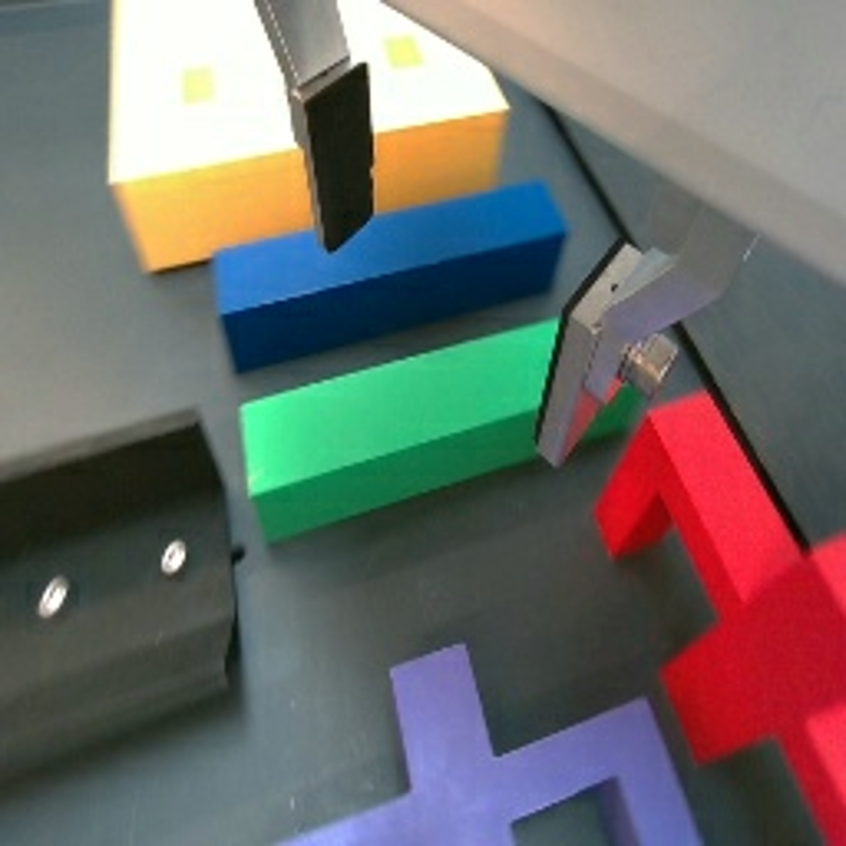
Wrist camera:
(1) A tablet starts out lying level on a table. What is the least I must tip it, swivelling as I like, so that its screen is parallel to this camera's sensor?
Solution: Approx. 34°.
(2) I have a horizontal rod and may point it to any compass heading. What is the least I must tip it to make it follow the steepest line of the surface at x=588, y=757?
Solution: Approx. 2°.
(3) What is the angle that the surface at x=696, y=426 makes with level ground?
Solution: Approx. 0°.
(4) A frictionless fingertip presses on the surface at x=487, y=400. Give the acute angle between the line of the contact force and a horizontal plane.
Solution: Approx. 90°.
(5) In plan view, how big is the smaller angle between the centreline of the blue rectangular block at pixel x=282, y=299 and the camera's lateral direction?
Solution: Approx. 18°.
